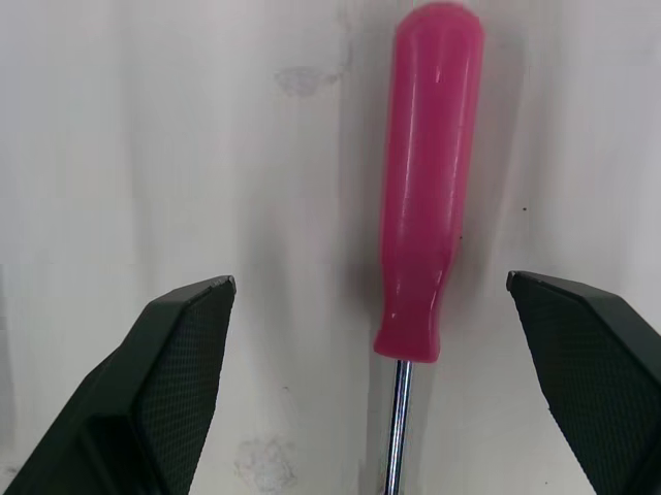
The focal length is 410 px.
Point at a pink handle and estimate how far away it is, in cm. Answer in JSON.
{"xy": [437, 61], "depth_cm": 8.7}
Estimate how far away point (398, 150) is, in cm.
9.4
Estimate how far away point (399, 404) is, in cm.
11.4
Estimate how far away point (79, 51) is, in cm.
12.3
